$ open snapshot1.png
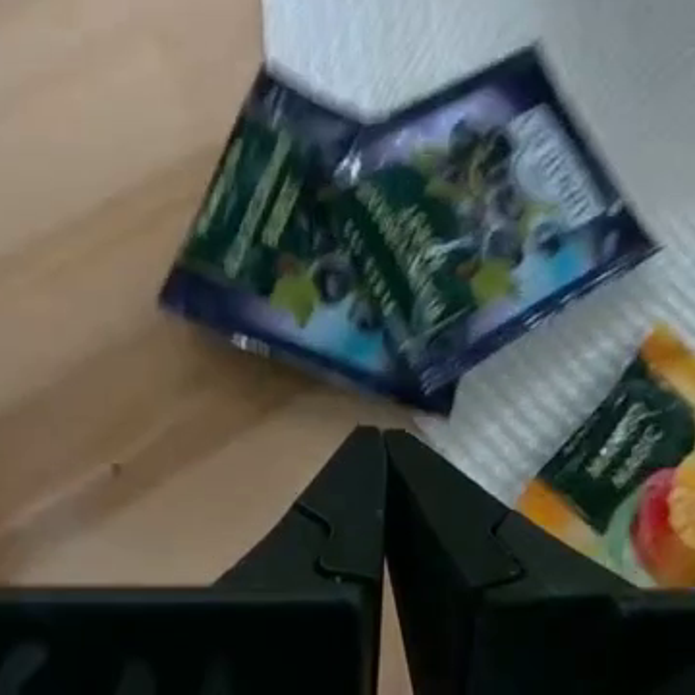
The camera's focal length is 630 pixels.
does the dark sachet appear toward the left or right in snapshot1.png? right
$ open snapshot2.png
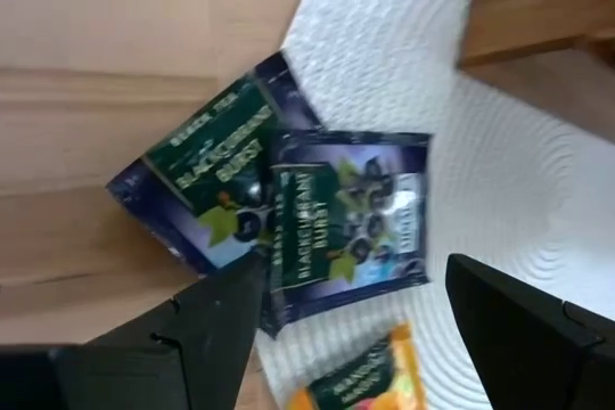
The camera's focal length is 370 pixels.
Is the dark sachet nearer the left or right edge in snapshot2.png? left
